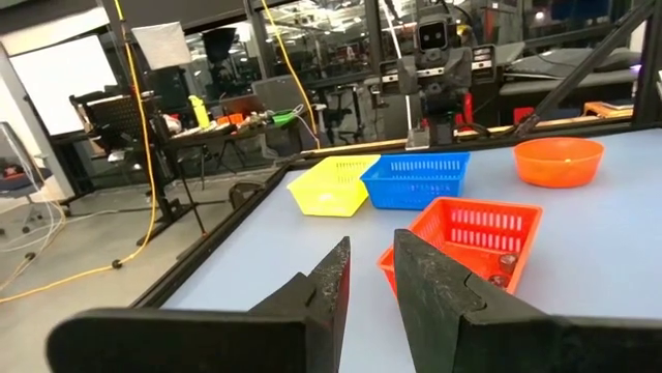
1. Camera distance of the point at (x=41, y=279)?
242.5 cm.
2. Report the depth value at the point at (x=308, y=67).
343.9 cm.
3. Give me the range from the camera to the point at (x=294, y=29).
333.2 cm.
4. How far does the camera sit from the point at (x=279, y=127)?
218.3 cm.
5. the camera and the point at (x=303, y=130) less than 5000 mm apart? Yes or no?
Yes.
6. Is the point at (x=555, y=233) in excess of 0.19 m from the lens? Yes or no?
Yes.
